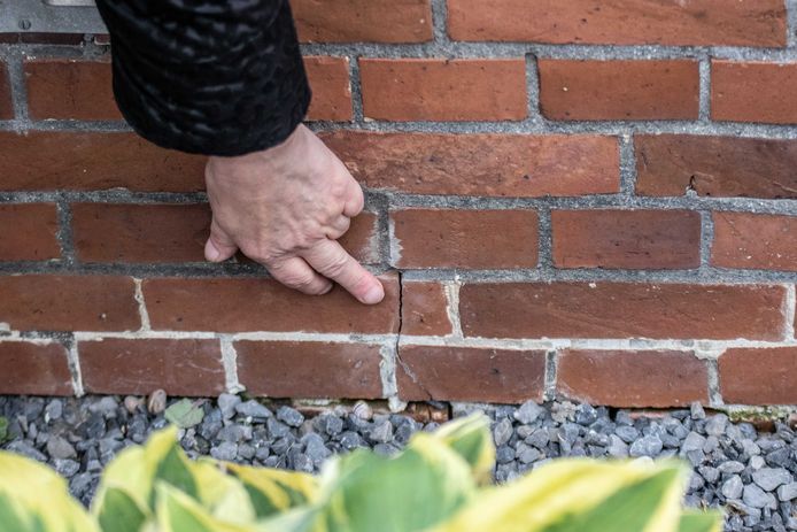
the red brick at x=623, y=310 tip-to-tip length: 21.8 centimetres.
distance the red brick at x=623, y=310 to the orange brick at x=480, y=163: 14.4 centimetres.
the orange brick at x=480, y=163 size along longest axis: 19.2 centimetres.
